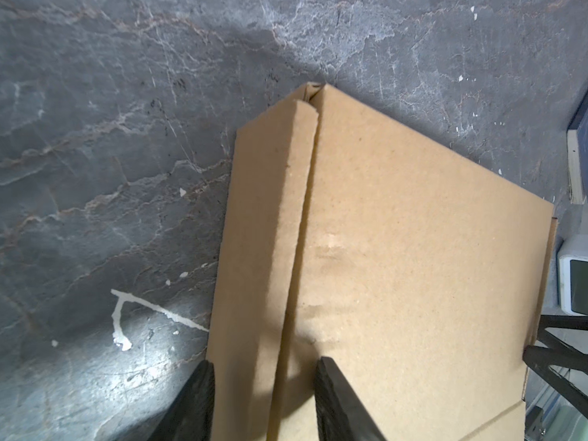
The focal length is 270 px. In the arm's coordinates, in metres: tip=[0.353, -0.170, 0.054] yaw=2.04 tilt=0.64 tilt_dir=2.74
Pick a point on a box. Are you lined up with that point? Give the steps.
Box: at (385, 250)
Where the gripper would land if lowered vertically: (262, 380)
Error right in the picture ≈ 0.052 m
Error up in the picture ≈ 0.040 m
Picture right, in the arm's axes = (cos(yaw), sin(yaw)) = (cos(2.04), sin(2.04)) = (-0.452, 0.892)
Picture up, in the arm's axes = (-sin(yaw), cos(yaw)) = (-0.892, -0.452)
Move = error right · picture right + error up · picture up = 0.052 · (-0.452, 0.892) + 0.040 · (-0.892, -0.452) = (-0.059, 0.028) m
Goal = tip + move = (0.353, -0.170) + (-0.059, 0.028) = (0.294, -0.142) m
Distance to move = √((-0.059)² + 0.028²) = 0.065 m
Lined up (within 0.02 m)? 0.065 ≥ 0.02, so no
